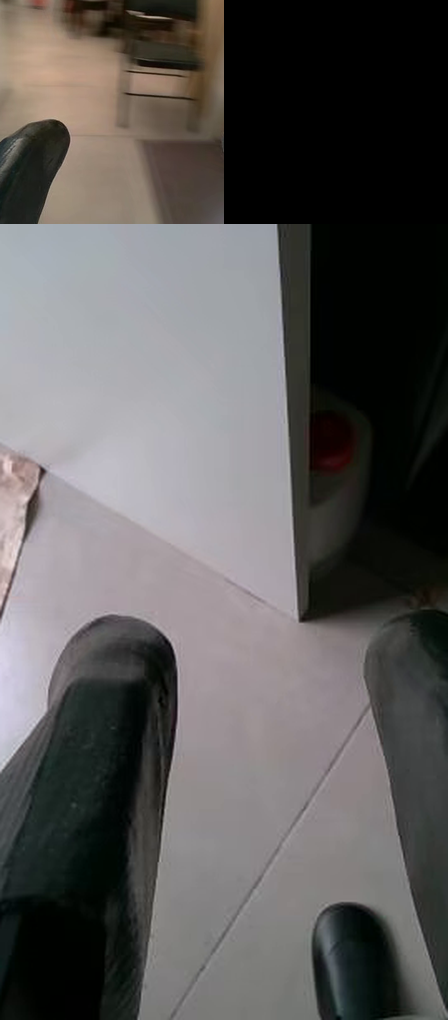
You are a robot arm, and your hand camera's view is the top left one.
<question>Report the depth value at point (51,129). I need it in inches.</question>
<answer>3.5 inches</answer>
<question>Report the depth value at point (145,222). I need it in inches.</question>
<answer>36.0 inches</answer>
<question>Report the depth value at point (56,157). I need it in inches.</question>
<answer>3.7 inches</answer>
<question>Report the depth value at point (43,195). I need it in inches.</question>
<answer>3.3 inches</answer>
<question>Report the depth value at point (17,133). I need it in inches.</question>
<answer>3.3 inches</answer>
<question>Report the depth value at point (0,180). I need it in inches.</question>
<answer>2.5 inches</answer>
